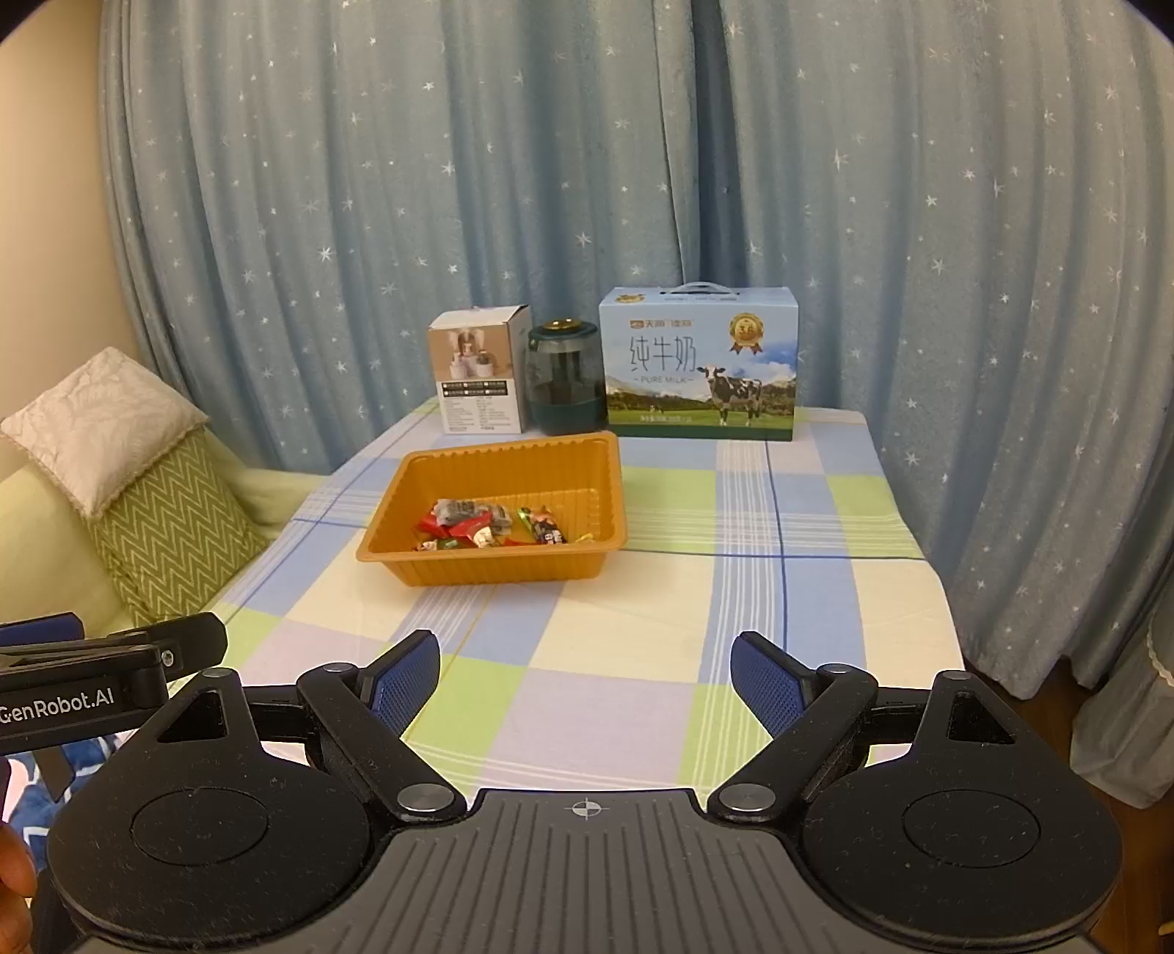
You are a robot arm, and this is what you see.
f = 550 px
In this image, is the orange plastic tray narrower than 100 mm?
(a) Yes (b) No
b
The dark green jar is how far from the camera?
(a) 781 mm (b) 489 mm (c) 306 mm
a
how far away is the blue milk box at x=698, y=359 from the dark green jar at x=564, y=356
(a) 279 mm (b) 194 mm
b
